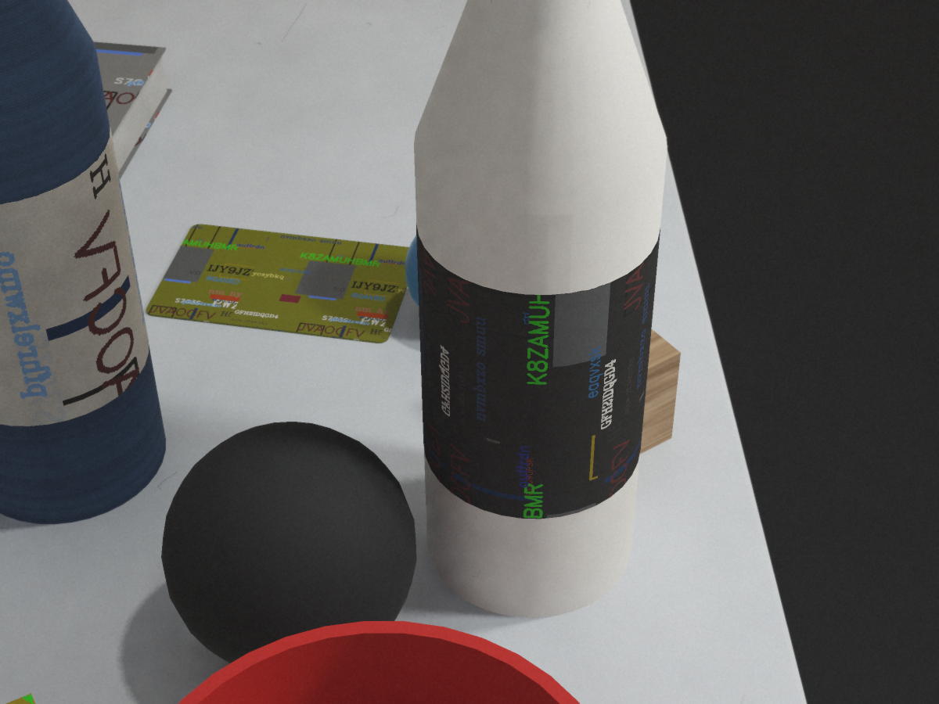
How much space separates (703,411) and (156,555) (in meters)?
0.18

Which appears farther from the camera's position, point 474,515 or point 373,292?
point 373,292

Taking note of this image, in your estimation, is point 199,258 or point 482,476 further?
point 199,258

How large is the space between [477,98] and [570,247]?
4.0 cm

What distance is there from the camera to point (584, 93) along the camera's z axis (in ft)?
1.13

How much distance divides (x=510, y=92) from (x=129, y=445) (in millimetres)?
185

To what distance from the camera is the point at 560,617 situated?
442 mm

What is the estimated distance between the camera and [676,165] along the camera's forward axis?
6.382ft

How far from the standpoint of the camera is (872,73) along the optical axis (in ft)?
6.93

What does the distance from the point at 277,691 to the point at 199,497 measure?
0.10 metres

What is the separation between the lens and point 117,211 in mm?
429

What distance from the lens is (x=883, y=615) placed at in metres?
1.40

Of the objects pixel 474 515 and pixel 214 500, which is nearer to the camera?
pixel 214 500

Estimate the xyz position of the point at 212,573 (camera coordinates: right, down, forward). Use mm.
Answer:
(-63, 54, 388)

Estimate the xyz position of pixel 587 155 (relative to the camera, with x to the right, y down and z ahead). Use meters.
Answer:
(0.026, -0.043, 0.349)

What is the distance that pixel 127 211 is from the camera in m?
0.59

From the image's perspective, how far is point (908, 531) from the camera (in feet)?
4.85

